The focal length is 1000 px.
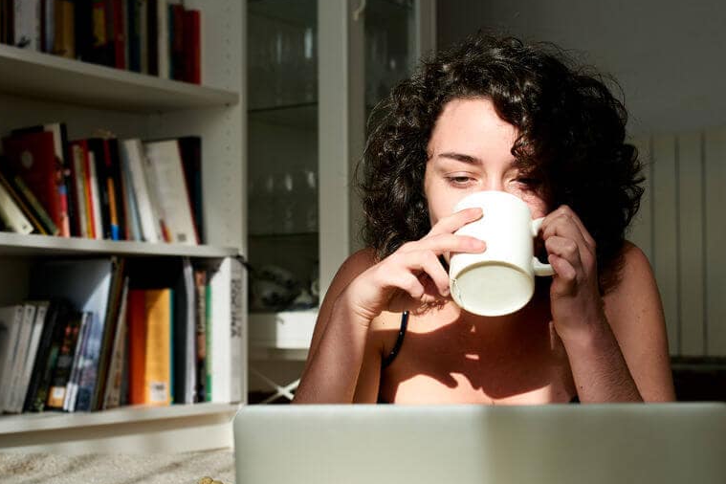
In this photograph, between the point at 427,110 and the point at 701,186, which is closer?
the point at 427,110

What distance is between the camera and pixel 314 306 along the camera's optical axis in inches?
101

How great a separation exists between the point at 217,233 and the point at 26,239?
1.95 feet

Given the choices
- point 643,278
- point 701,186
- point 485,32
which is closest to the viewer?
point 643,278

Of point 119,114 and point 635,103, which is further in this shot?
point 635,103

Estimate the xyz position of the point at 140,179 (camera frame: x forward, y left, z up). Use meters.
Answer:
(2.32, 0.52, 0.15)

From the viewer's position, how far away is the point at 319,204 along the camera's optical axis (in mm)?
2595

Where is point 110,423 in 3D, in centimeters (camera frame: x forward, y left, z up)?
(219, 55, -40)

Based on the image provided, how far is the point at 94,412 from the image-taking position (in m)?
2.13

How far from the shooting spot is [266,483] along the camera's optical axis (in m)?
0.46

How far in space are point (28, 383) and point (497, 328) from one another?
136cm

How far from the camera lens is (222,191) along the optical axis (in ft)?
8.17

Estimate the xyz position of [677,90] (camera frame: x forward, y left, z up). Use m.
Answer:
(4.08, -1.27, 0.61)

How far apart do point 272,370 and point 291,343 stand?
0.81 feet

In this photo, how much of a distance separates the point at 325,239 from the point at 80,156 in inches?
26.5

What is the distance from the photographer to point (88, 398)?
2140 millimetres

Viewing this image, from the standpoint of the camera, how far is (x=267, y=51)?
266cm

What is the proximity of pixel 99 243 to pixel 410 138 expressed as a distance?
118 cm

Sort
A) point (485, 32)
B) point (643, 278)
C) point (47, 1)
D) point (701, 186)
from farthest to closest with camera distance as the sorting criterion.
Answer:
1. point (701, 186)
2. point (47, 1)
3. point (485, 32)
4. point (643, 278)

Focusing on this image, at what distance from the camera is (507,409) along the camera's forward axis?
1.36ft

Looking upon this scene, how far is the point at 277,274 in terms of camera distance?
261cm

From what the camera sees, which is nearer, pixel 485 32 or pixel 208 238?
pixel 485 32

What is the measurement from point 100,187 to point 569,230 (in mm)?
1610
